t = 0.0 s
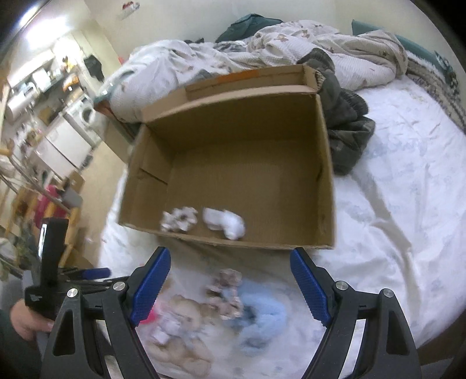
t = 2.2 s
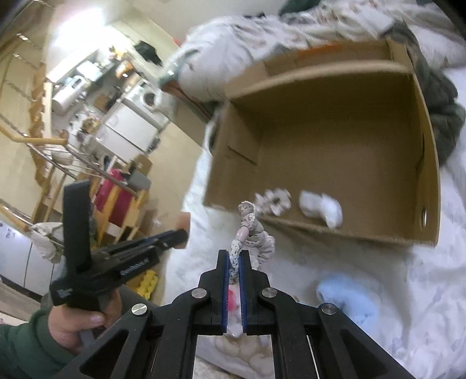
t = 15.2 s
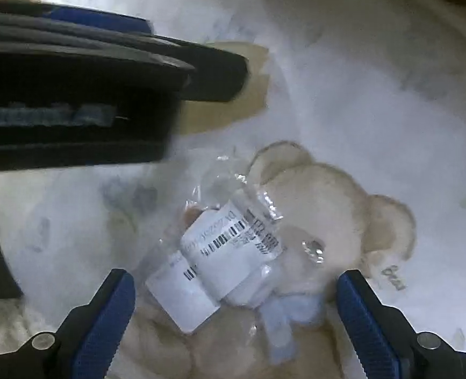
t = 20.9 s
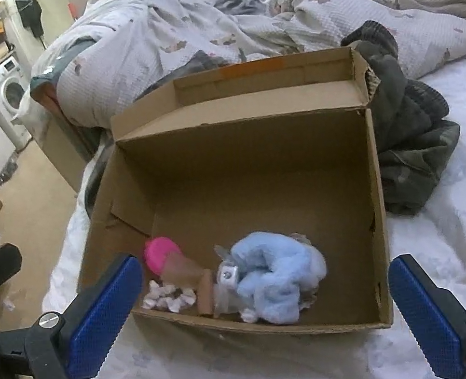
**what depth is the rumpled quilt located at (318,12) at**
about 17.5 inches

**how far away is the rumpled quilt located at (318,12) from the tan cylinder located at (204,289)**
about 18.8 inches

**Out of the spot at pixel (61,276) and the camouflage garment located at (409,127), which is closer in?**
the camouflage garment located at (409,127)

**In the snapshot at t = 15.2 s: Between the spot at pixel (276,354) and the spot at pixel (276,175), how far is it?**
about 2.9 inches

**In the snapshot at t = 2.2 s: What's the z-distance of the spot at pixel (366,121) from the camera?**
about 9.0 inches

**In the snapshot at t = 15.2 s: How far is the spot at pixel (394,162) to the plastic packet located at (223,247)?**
about 2.9 inches

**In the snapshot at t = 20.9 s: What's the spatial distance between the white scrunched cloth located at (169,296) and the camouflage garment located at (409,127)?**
about 13.3 inches

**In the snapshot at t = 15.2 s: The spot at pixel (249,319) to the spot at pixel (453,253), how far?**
about 3.4 inches

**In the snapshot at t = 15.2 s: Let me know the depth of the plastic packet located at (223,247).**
about 4.8 inches

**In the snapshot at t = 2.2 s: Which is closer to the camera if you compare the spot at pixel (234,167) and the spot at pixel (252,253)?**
the spot at pixel (252,253)

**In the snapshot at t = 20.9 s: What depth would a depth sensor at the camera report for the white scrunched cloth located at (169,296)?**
about 12.5 inches

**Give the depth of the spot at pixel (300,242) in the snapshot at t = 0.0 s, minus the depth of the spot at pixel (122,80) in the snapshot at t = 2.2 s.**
-85.7 inches

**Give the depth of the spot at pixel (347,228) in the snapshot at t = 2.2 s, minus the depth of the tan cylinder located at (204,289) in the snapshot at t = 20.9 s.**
-3.7 inches

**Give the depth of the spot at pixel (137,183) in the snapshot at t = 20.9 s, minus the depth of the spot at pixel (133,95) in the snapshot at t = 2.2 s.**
-79.5 inches

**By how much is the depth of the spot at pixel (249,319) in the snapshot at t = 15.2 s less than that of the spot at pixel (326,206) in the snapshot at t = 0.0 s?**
2.0 inches

